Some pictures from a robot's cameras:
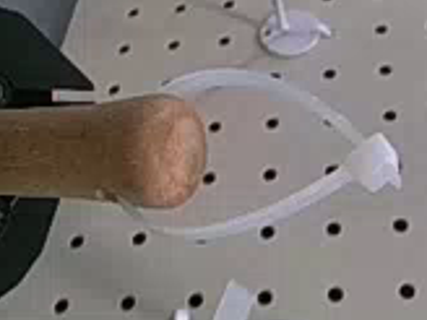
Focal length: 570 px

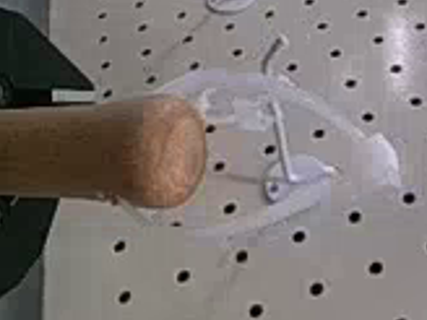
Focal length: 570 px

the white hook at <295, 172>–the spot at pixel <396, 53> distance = 10.6 cm
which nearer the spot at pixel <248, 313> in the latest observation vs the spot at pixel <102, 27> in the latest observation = The spot at pixel <248, 313> in the latest observation
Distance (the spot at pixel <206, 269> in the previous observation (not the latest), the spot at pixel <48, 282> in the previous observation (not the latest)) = 7.0 cm
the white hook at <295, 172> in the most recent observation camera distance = 29.3 cm
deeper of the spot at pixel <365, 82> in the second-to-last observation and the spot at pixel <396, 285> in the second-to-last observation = The spot at pixel <365, 82> in the second-to-last observation
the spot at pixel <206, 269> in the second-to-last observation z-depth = 24.8 cm
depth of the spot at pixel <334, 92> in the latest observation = 32.4 cm
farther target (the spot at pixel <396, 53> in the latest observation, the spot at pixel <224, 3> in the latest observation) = The spot at pixel <224, 3> in the latest observation
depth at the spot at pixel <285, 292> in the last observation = 26.0 cm
